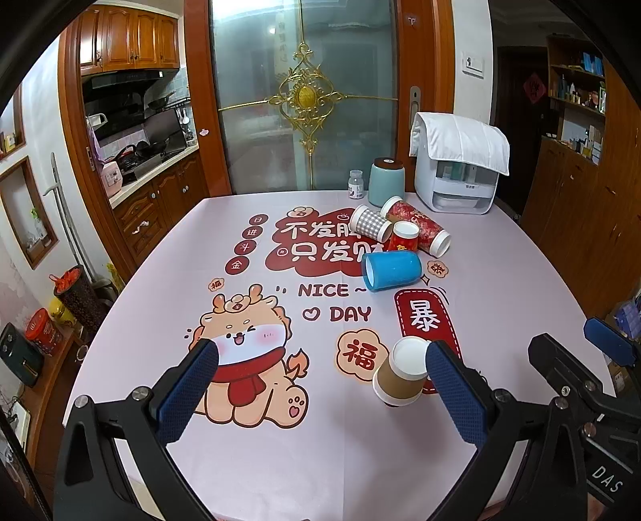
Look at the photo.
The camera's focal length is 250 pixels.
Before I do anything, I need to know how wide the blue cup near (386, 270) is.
Approximately 6.6 centimetres.
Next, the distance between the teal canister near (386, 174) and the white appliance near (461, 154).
Approximately 23.1 centimetres.
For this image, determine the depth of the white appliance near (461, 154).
Approximately 53.6 centimetres.
